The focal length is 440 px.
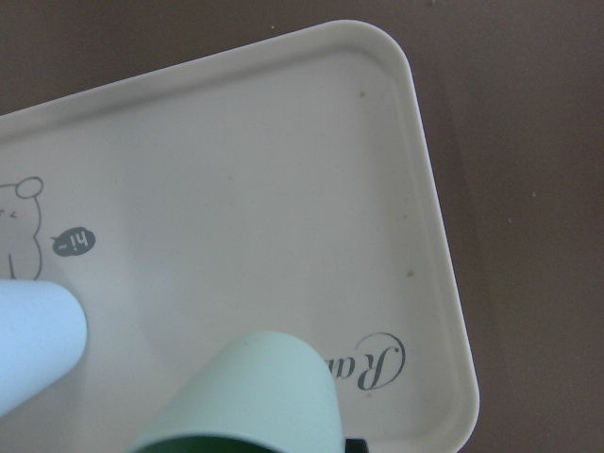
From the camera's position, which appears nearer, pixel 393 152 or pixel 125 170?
pixel 393 152

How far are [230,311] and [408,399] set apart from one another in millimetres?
102

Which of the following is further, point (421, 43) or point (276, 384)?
point (421, 43)

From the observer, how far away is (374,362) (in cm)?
22.2

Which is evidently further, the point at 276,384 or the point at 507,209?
the point at 507,209

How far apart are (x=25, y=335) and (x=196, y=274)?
0.274ft

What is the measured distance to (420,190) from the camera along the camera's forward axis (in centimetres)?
22.0

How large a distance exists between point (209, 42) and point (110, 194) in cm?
10.3

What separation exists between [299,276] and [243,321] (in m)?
0.04

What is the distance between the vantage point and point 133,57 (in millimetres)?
253

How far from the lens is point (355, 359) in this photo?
0.733 feet

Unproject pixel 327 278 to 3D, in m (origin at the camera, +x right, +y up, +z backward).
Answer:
(0.012, -0.028, -0.227)

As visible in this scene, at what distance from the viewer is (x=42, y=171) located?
26.0 centimetres

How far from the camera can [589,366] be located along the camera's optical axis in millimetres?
205

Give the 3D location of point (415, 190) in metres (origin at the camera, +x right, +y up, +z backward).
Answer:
(0.057, 0.018, -0.220)

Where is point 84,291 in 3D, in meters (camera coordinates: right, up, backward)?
(-0.127, -0.038, -0.253)

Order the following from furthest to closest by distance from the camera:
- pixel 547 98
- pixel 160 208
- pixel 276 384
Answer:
pixel 160 208 > pixel 547 98 > pixel 276 384

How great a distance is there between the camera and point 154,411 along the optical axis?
9.58 inches

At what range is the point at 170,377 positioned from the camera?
0.24 meters

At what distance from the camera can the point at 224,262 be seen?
23.8cm

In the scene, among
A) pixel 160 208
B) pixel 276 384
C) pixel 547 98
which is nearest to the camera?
pixel 276 384

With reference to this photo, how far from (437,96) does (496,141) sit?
37mm

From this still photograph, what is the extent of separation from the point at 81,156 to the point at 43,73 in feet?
0.19
